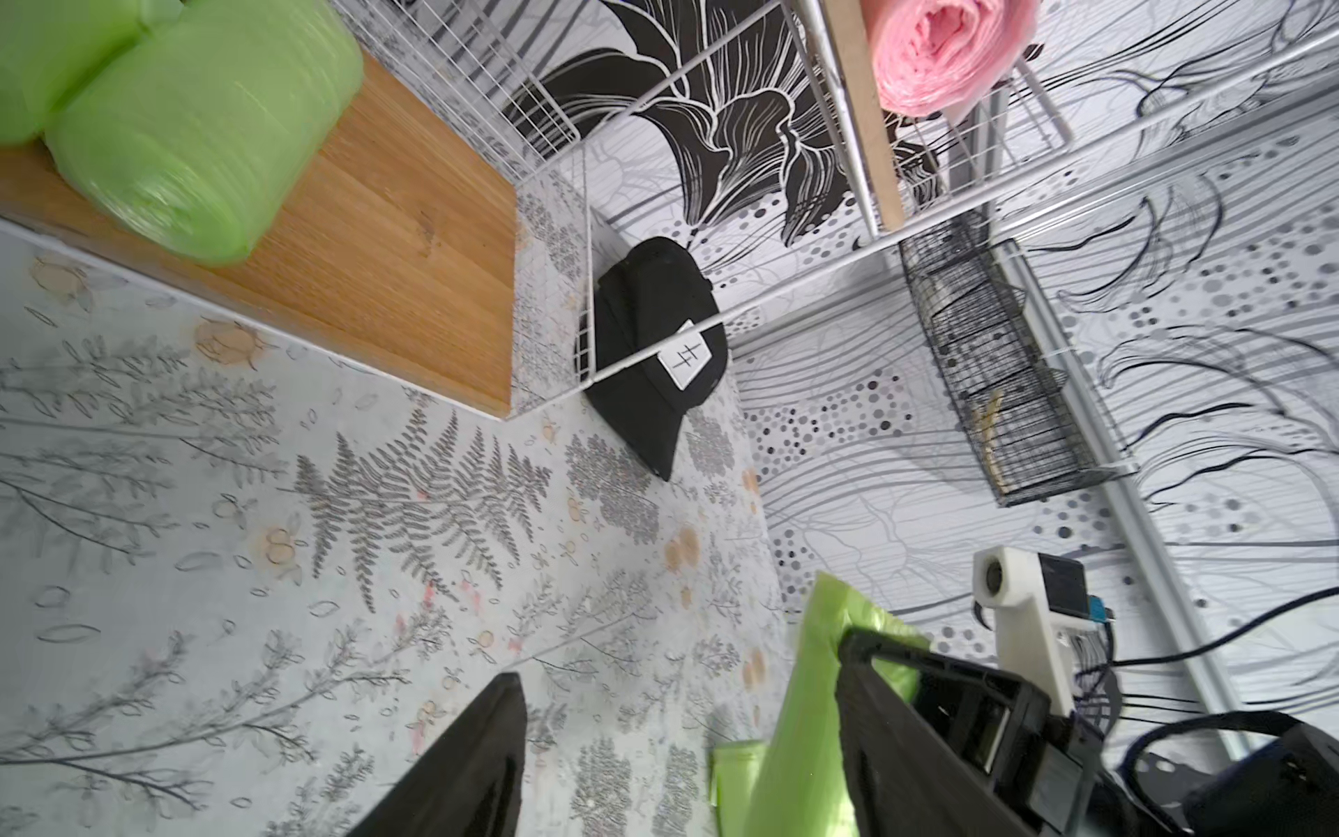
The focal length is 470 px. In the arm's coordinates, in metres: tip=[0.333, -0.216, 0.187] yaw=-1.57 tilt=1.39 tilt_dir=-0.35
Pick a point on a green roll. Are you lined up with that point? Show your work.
Green roll: pixel (188, 137)
Where the gripper would land if lowered straight down: (218, 755)
Error right in the picture: about -0.115 m
Error up in the picture: about 0.142 m
Picture right, in the arm's axes = (cos(yaw), sin(yaw)) = (cos(-1.57), sin(-1.57)) = (0.001, -1.000)
Picture up, in the arm's axes = (-sin(yaw), cos(yaw)) = (1.000, 0.001)
Move = error right * picture right + error up * picture up = -0.115 * (0.001, -1.000) + 0.142 * (1.000, 0.001) = (0.142, 0.115) m
New position = tip + move = (0.333, -0.216) + (0.142, 0.115) = (0.475, -0.101) m
Length of the move = sqrt(0.142^2 + 0.115^2) = 0.183 m
Lined up (within 0.02 m)? 0.183 >= 0.02, so no
